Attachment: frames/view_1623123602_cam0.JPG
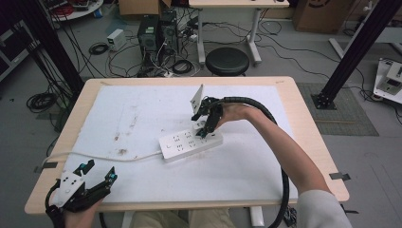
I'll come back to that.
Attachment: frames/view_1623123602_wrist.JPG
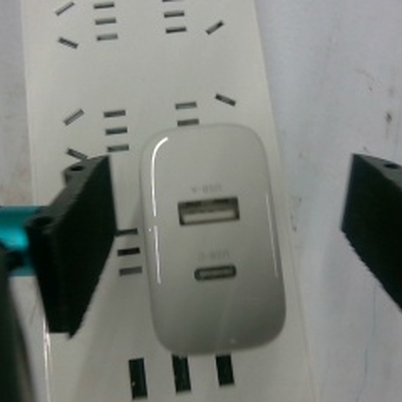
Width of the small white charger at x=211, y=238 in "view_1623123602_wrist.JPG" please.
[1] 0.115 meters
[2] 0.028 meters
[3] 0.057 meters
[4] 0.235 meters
[2] 0.028 meters
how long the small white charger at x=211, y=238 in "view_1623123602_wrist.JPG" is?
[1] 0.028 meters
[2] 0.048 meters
[2] 0.048 meters
